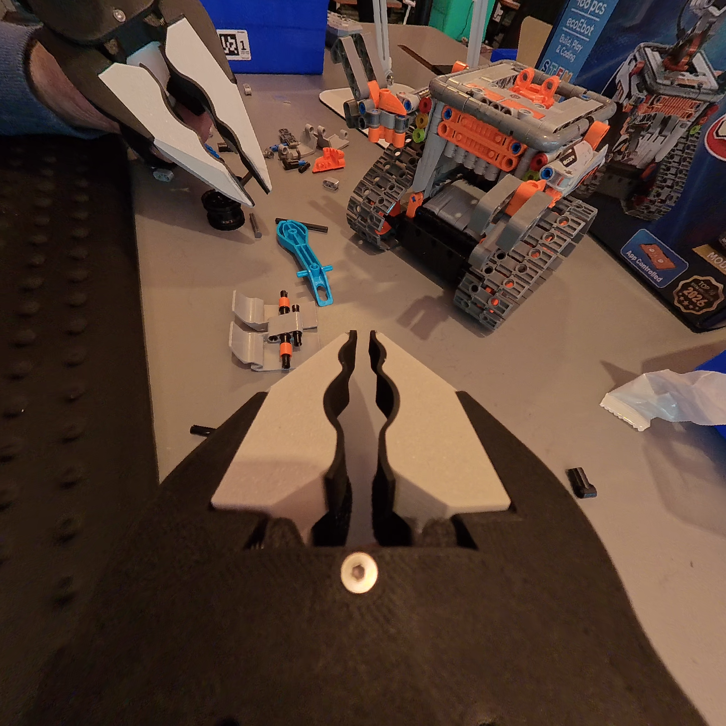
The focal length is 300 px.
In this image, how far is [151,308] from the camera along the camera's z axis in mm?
211

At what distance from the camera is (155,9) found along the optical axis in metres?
0.187

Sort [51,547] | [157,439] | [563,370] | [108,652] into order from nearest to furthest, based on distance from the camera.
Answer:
[108,652], [51,547], [157,439], [563,370]

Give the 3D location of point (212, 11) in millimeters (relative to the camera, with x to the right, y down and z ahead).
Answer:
(-193, -451, 391)

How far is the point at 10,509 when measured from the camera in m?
0.125

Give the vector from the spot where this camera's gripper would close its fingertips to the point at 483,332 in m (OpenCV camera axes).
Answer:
(0.091, -0.008, 0.079)

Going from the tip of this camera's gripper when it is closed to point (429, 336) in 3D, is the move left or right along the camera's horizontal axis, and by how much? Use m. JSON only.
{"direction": "right", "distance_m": 0.048}

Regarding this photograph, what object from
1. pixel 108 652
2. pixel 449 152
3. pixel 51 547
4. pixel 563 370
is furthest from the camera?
pixel 563 370

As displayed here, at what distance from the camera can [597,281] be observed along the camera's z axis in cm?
28.0

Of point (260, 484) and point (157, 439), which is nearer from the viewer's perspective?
point (260, 484)

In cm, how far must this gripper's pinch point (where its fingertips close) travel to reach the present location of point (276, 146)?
31.2

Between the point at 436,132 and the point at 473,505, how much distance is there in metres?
0.223

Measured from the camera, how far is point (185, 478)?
2.69 inches

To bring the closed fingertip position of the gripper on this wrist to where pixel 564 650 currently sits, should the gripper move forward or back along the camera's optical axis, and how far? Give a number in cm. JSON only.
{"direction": "back", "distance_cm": 11.1}

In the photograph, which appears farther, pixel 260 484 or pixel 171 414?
pixel 171 414

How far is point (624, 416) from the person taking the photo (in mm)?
202

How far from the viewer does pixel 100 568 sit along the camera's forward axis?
119 mm

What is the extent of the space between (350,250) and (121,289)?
0.170m

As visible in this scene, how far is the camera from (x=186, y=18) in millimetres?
191

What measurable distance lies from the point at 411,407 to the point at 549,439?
147 mm

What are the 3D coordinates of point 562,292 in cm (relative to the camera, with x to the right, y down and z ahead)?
(17.5, -6.2, 26.6)

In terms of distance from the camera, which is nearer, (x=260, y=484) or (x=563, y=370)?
(x=260, y=484)

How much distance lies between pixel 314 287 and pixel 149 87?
15.5cm

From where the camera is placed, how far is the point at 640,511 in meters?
0.171

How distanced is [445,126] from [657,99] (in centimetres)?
20.7

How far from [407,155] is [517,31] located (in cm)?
345.9

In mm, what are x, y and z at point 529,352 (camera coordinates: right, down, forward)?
(123, -8, 226)
